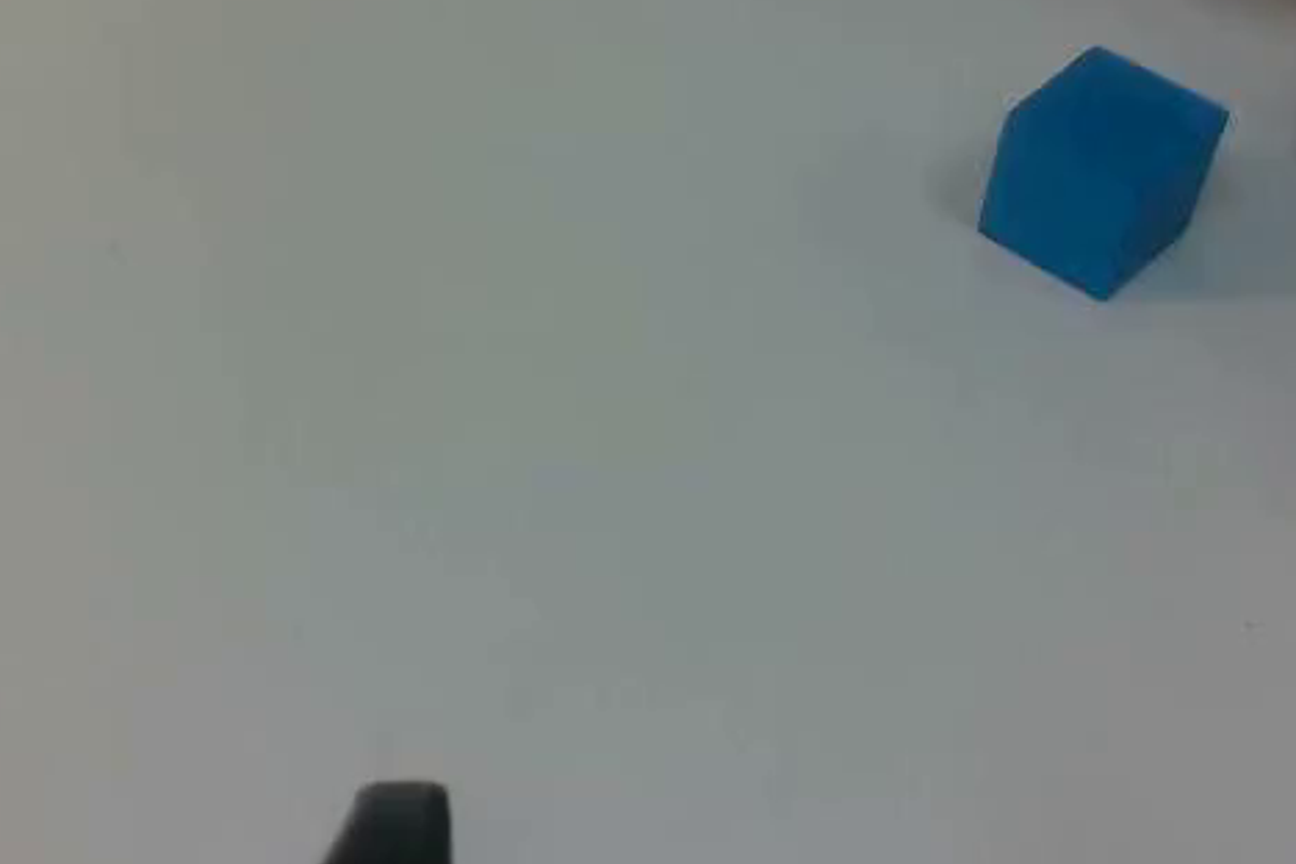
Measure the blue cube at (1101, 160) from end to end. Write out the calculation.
Real size ~ 6.8 cm
Edges: (1049, 269), (1146, 70)
Size in the image = sqrt((1146 - 1049)**2 + (269 - 70)**2) = 221 px
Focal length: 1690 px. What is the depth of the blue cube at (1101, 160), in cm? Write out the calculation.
Depth = focal length * real size / size in the image = 1690 * 6.8 / 221 = 52.0 cm
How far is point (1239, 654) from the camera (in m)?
0.459
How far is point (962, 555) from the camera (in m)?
0.482
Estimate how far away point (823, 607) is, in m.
0.472
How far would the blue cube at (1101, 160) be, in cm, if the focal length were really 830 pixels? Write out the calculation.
Depth = focal length * real size / size in the image = 830 * 6.8 / 221 = 25.5 cm
